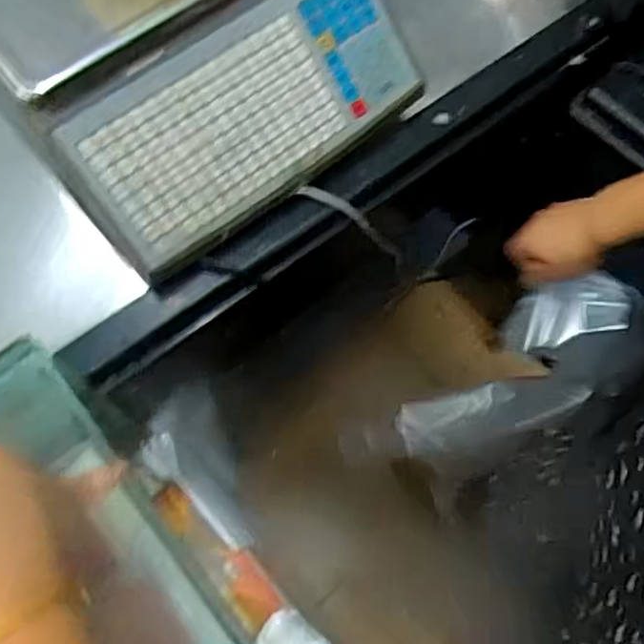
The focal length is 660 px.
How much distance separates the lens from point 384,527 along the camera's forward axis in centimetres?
131.4

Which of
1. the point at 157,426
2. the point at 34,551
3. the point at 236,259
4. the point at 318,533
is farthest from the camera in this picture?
the point at 318,533

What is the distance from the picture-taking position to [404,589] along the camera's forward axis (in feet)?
4.182

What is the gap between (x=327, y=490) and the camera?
4.346 ft

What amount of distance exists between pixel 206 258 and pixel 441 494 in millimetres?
431

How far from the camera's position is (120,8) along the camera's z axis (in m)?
0.544

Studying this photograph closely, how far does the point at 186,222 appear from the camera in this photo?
21.95 inches

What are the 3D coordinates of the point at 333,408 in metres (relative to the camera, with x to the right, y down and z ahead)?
(0.023, 0.173, 1.359)

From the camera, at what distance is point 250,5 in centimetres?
53.0

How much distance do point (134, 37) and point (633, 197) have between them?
0.398 meters

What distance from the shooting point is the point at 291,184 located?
1.948 feet

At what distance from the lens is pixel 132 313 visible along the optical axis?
0.585 metres

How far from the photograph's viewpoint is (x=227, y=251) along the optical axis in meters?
0.587

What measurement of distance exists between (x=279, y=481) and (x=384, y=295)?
0.418 meters

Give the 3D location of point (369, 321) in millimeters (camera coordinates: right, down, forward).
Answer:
(97, -5, 1349)

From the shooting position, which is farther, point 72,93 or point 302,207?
point 302,207

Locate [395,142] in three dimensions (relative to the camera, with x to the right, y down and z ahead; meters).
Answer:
(0.070, -0.171, 0.617)

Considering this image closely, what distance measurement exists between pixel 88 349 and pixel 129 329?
3.8 cm

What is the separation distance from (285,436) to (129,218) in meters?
0.858

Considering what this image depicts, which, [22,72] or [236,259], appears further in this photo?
[236,259]

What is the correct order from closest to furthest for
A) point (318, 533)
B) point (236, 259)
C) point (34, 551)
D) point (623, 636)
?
point (623, 636) < point (34, 551) < point (236, 259) < point (318, 533)

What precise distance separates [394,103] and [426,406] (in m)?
0.380

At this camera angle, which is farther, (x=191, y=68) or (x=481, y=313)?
(x=481, y=313)
